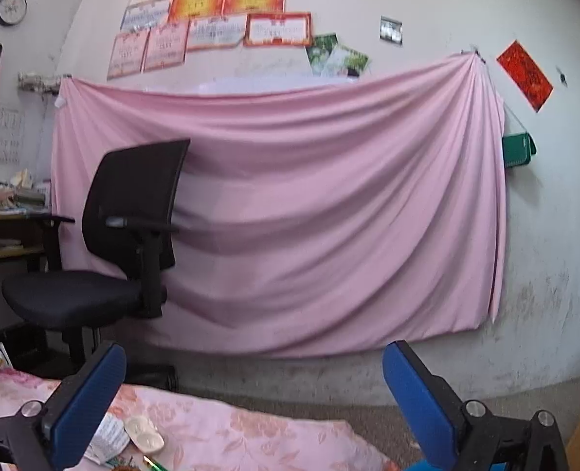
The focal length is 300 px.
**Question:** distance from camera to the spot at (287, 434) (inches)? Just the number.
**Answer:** 10.7

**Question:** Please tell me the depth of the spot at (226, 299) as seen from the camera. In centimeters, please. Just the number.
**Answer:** 100.5

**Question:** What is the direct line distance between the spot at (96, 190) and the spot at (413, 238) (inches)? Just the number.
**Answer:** 46.3

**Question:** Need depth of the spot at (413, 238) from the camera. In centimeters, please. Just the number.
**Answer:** 97.5

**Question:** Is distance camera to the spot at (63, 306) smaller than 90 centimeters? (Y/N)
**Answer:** Y

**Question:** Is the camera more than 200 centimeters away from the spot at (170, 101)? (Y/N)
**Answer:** N

